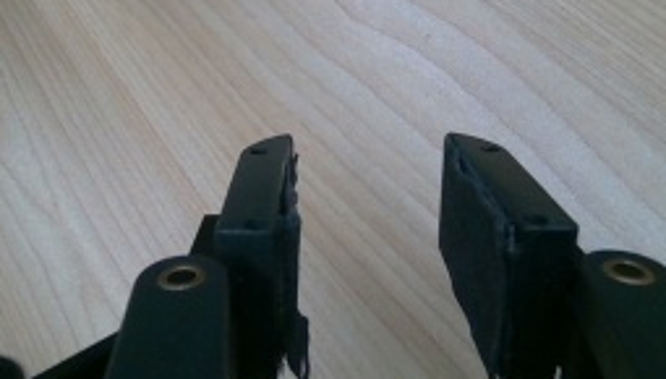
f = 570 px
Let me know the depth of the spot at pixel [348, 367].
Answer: 144 mm.
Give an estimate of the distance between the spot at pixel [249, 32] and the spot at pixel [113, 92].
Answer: 47 mm.
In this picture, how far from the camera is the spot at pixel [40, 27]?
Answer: 188 mm.
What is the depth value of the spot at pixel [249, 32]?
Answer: 178 mm.
